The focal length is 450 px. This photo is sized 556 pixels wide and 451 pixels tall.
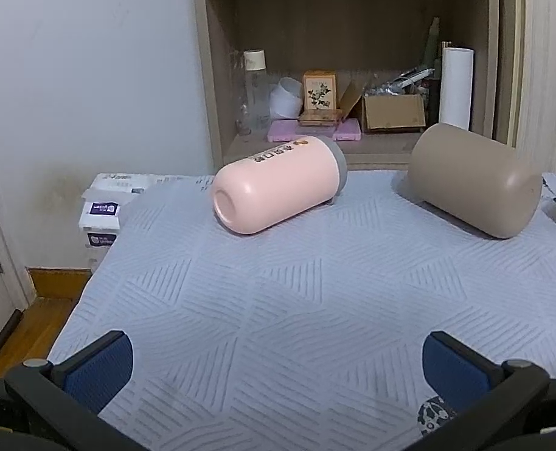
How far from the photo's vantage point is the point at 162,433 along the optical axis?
8.00 inches

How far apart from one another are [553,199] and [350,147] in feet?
1.410

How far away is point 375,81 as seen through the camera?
941 millimetres

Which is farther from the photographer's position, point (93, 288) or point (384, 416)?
point (93, 288)

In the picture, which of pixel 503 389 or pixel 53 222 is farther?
pixel 53 222

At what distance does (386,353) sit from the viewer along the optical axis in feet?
0.813

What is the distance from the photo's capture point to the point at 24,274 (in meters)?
1.371

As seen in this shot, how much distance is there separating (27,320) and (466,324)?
146.8 cm

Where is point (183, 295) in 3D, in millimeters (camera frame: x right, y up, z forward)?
(-66, -49, 309)

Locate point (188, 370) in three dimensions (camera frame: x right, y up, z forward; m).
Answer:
(-0.050, -0.082, 0.245)

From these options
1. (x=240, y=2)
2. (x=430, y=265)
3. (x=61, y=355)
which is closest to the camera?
(x=61, y=355)

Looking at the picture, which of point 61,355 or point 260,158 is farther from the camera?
point 260,158

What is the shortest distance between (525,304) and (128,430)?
0.848 feet

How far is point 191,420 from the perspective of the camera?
0.691 ft

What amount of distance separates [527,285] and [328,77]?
0.676 metres

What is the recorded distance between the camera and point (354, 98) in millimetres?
865

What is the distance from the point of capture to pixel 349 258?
0.337 m

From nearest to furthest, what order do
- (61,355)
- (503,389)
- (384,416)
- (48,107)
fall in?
(503,389) < (384,416) < (61,355) < (48,107)

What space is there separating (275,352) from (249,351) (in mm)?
15

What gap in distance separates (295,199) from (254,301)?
0.357 ft

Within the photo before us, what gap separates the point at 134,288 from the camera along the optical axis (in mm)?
314

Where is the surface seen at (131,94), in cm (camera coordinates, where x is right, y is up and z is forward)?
(-37.3, 33.6, 108.4)

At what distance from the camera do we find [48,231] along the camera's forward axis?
1315mm
